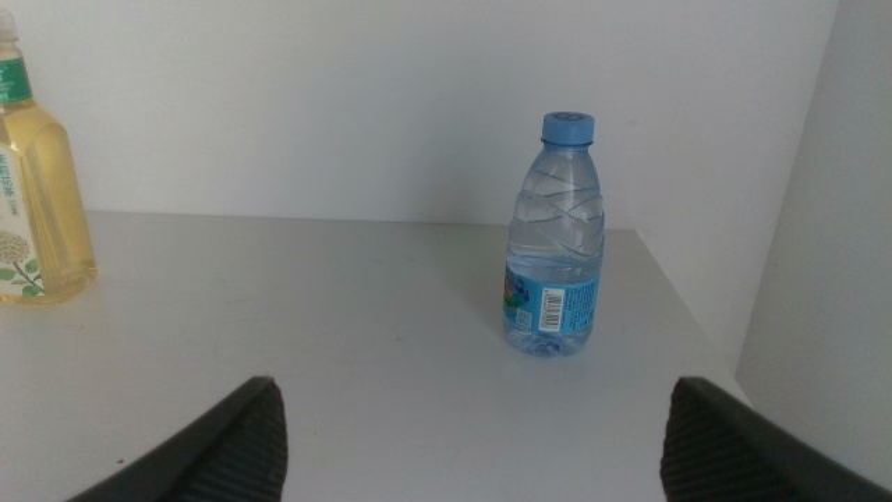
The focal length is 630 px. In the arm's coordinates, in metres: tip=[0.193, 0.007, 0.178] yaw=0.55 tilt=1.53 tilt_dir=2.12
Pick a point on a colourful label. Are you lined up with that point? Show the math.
Colourful label: pixel (549, 308)
Spot straight below the gripper: below the picture
Gap right in the picture ≈ 0.070 m
Gap up in the picture ≈ 0.280 m
Picture right, in the arm's axes = (cos(yaw), sin(yaw)) = (cos(0.55), sin(0.55)) = (0.853, 0.523)
Picture up, in the arm's axes = (-sin(yaw), cos(yaw)) = (-0.523, 0.853)
Move = gap right · picture right + gap up · picture up = 0.070 · (0.853, 0.523) + 0.280 · (-0.523, 0.853) = (-0.087, 0.275) m
Goal = tip + move = (0.193, 0.007) + (-0.087, 0.275) = (0.106, 0.282) m
Length of the move = √((-0.087)² + 0.275²) = 0.288 m
Lined up (within 0.02 m)? 0.288 ≥ 0.02, so no
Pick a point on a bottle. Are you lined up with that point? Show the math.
Bottle: pixel (555, 234)
Spot straight below the gripper: below the picture
Gap right in the picture ≈ 0.067 m
Gap up in the picture ≈ 0.284 m
Picture right, in the arm's axes = (cos(yaw), sin(yaw)) = (cos(0.55), sin(0.55)) = (0.853, 0.523)
Picture up, in the arm's axes = (-sin(yaw), cos(yaw)) = (-0.523, 0.853)
Move = gap right · picture right + gap up · picture up = 0.067 · (0.853, 0.523) + 0.284 · (-0.523, 0.853) = (-0.091, 0.277) m
Goal = tip + move = (0.193, 0.007) + (-0.091, 0.277) = (0.102, 0.284) m
Length of the move = √((-0.091)² + 0.277²) = 0.292 m
Lined up (within 0.02 m)? 0.292 ≥ 0.02, so no
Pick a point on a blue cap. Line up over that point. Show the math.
Blue cap: pixel (567, 126)
Spot straight below the gripper: below the picture
Gap right in the picture ≈ 0.067 m
Gap up in the picture ≈ 0.286 m
Picture right, in the arm's axes = (cos(yaw), sin(yaw)) = (cos(0.55), sin(0.55)) = (0.853, 0.523)
Picture up, in the arm's axes = (-sin(yaw), cos(yaw)) = (-0.523, 0.853)
Move = gap right · picture right + gap up · picture up = 0.067 · (0.853, 0.523) + 0.286 · (-0.523, 0.853) = (-0.092, 0.279) m
Goal = tip + move = (0.193, 0.007) + (-0.092, 0.279) = (0.101, 0.286) m
Length of the move = √((-0.092)² + 0.279²) = 0.294 m
Lined up already (within 0.02 m)? 0.294 ≥ 0.02, so no
